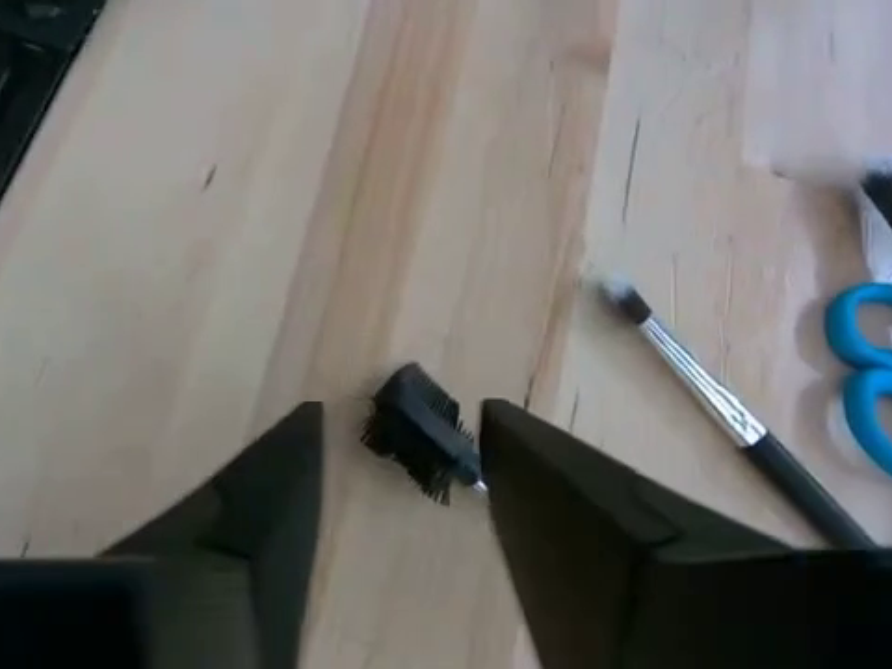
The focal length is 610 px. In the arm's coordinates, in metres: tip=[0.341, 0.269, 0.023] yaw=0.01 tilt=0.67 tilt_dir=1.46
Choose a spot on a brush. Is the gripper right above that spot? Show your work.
Brush: at (417, 435)
Where the gripper would land: (392, 453)
Error right in the image ≈ 0.005 m
Error up in the image ≈ 0.004 m
Image right, in the arm's axes = (cos(yaw), sin(yaw)) = (cos(0.01), sin(0.01)) = (1.000, 0.010)
Image up, in the arm's axes = (-sin(yaw), cos(yaw)) = (-0.010, 1.000)
Move = error right × image right + error up × image up = 0.005 × (1.000, 0.010) + 0.004 × (-0.010, 1.000) = (0.005, 0.004) m
Target = tip + move = (0.341, 0.269) + (0.005, 0.004) = (0.346, 0.273) m
Length of the move = √(0.005² + 0.004²) = 0.006 m
Lined up (within 0.02 m)? 0.006 < 0.02, so yes
